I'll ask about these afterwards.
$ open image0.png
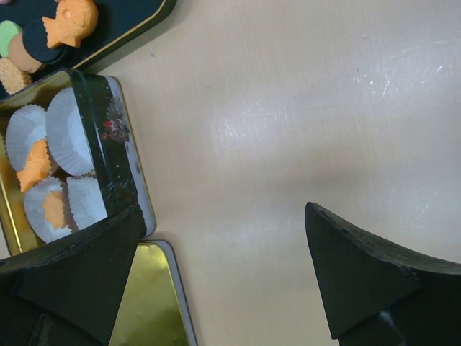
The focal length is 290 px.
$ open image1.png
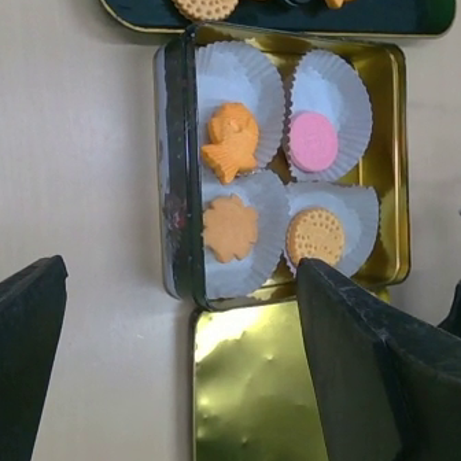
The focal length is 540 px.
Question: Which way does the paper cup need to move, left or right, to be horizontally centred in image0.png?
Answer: Right.

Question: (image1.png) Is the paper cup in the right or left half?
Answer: Right.

